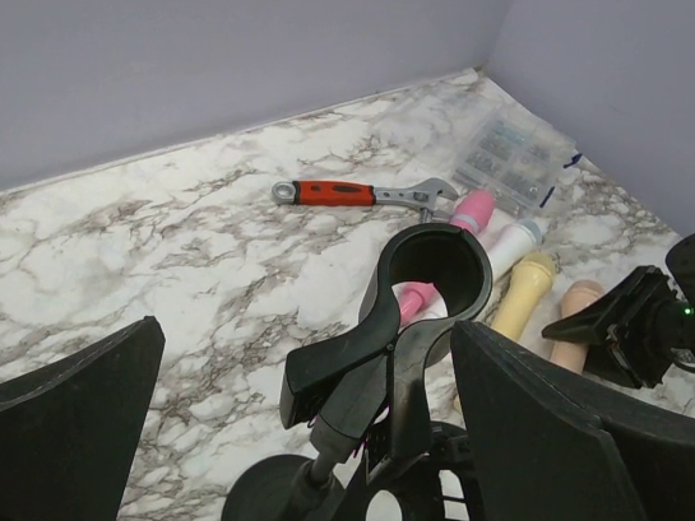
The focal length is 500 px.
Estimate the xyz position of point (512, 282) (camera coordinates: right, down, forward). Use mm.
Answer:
(195, 26, 598)

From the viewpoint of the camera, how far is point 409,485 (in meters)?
0.272

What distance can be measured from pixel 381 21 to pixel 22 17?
1.533ft

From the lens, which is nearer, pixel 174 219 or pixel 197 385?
pixel 197 385

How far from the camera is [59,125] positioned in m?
0.548

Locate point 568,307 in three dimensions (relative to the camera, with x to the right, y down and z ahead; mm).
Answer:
(254, 54, 580)

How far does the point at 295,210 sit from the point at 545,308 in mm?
333

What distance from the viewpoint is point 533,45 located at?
896mm

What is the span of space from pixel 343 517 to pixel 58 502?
18.0 cm

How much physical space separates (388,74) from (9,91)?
54.9 cm

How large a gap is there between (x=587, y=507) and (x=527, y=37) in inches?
38.37

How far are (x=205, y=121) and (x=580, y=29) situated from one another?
24.31 inches

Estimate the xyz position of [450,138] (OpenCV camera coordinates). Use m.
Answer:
(0.163, -0.193, 0.798)

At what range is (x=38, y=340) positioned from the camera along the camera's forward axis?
0.457 meters

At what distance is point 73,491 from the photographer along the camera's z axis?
94 mm

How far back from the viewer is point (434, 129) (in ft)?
2.636

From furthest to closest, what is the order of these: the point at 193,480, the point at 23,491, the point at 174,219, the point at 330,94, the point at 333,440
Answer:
1. the point at 330,94
2. the point at 174,219
3. the point at 193,480
4. the point at 333,440
5. the point at 23,491

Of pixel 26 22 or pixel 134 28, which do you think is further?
pixel 134 28

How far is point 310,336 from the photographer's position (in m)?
0.525

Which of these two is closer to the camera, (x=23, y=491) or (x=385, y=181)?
(x=23, y=491)

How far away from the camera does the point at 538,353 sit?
1.895 feet

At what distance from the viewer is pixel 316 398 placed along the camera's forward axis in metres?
0.205

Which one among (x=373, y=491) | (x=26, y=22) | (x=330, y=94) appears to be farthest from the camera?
(x=330, y=94)
